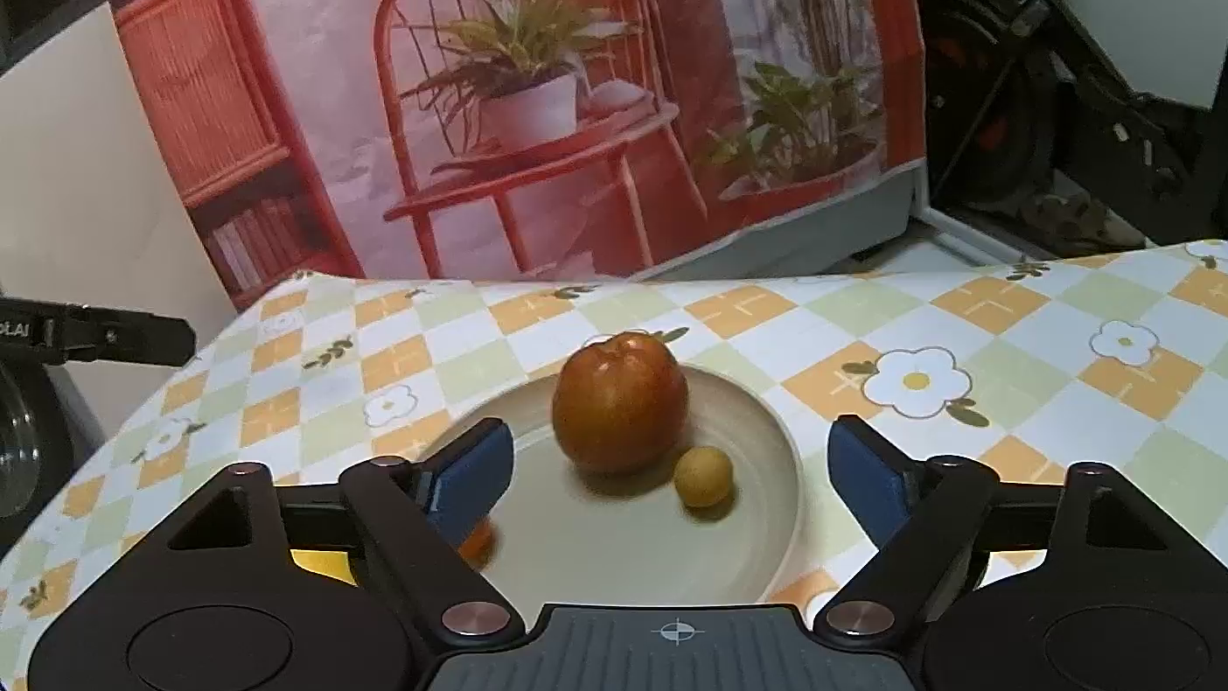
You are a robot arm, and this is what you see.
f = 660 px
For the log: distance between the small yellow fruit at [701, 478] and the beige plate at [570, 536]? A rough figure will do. 7 centimeters.
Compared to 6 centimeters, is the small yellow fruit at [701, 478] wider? No.
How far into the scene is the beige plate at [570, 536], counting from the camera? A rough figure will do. 28 centimeters.
